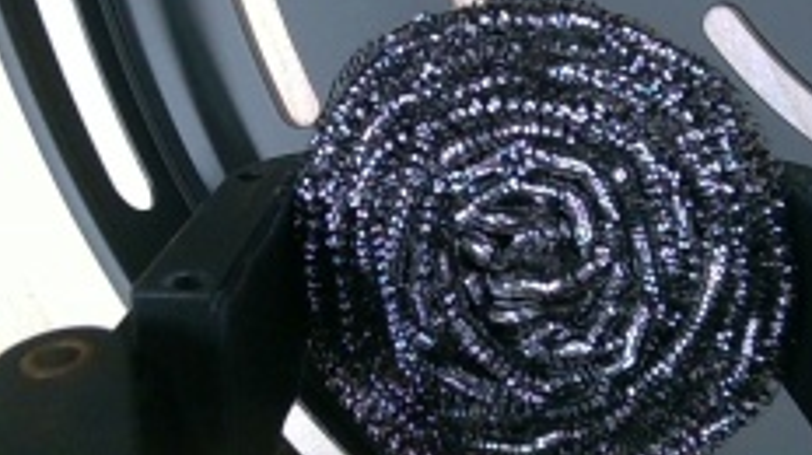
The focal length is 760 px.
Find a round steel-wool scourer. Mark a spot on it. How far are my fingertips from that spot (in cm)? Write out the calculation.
Where the fingertips would meet: at (517, 194), depth: about 11.2 cm
Round steel-wool scourer: at (547, 264), depth: about 8.1 cm
Ahead = object depth - fingertip depth = 8.1 - 11.2 = -3.1 cm
Right of the fingertips: about 0.1 cm
Down from the fingertips: about 0.6 cm
Total distance = sqrt(ahead^2 + right^2 + down^2) = sqrt((-3.1)^2 + 0.1^2 + 0.6^2) = 3.2 cm
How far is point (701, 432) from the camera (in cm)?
8.5
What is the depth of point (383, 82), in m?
0.083
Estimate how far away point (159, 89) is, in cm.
15.4
